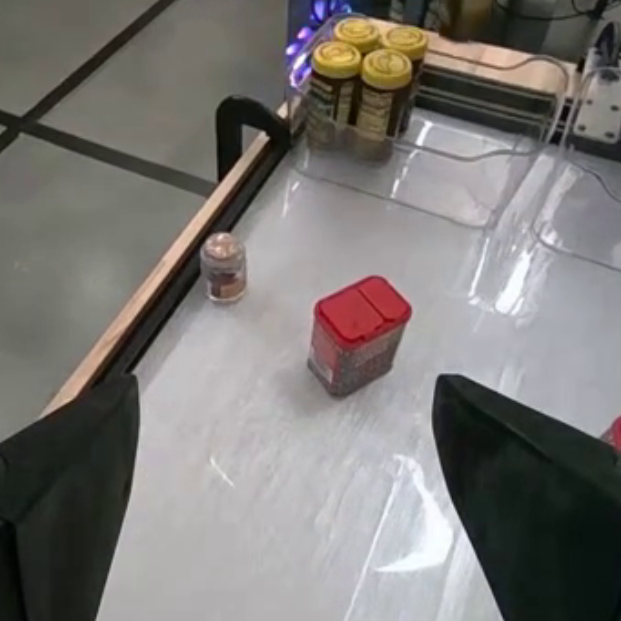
Prompt: If the small jar at <221, 254> slid into the yellow-lidded jar at <334, 84>, which way would the yellow-lidded jar at <334, 84> get knocked from the camera's view, left or right?
Response: right

Prompt: Printing this photo line by line beginning at the top, would the yellow lid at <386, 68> start printing later than the small jar at <221, 254>?
Response: no

Prompt: If you're looking at the yellow lid in the image and want to look at the small jar at <221, 254> next, which way do you shift your gaze, right or left?
Response: left

